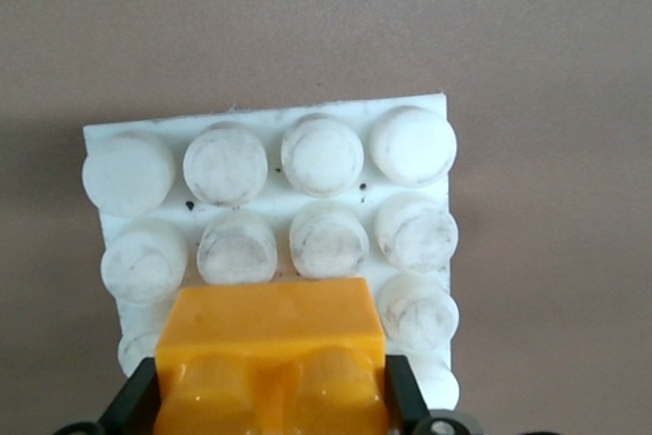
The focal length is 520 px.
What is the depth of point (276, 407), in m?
0.139
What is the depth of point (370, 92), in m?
0.181
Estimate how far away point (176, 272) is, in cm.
16.6
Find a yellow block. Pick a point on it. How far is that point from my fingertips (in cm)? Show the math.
Where the fingertips would meet: at (276, 377), depth: about 16.4 cm
Yellow block: at (261, 359), depth: about 13.8 cm
Forward = object depth - fingertip depth = 13.8 - 16.4 = -2.6 cm
Right of the fingertips: about -0.2 cm
Down from the fingertips: about -1.5 cm
Total distance = sqrt(forward^2 + right^2 + down^2) = sqrt((-2.6)^2 + (-0.2)^2 + (-1.5)^2) = 3.0 cm
